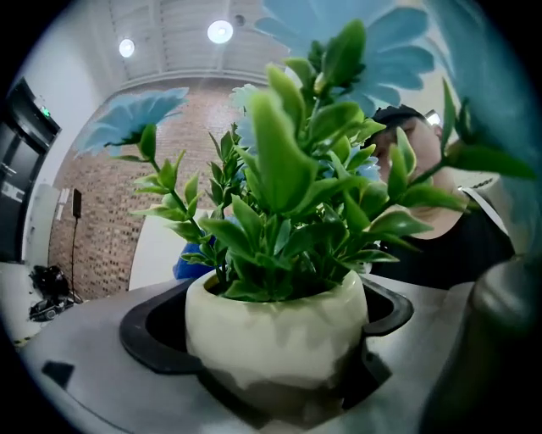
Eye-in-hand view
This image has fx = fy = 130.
Give the depth of pixel (x=224, y=113) relative to the camera. Tell me briefly.
Maybe 2.01 m.
Let me know the depth of pixel (x=192, y=169). Tell me briefly.
That's 1.58 m.
dist pixel (x=192, y=169) to pixel (x=197, y=171)? Tell me briefly.
0.09 m
For this photo, is pixel (x=204, y=181) or pixel (x=215, y=119) closer to the camera? Tell me briefly.
Pixel (x=204, y=181) is closest.
